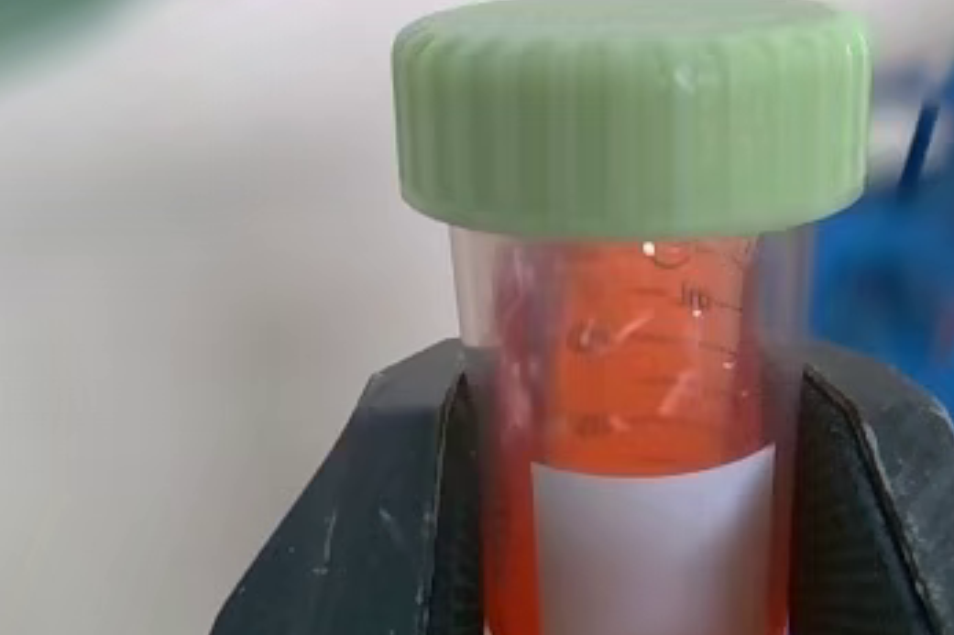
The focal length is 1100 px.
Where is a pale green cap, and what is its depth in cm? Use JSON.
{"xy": [628, 111], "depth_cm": 6.7}
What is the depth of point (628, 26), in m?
0.071
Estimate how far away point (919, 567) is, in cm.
6.4
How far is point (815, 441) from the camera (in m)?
0.080
